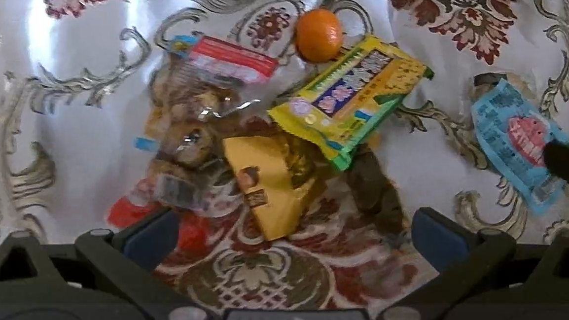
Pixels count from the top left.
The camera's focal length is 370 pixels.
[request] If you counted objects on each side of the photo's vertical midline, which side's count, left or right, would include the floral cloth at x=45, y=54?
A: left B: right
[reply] A: left
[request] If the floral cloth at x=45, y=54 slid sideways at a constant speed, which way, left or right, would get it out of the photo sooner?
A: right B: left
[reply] B: left
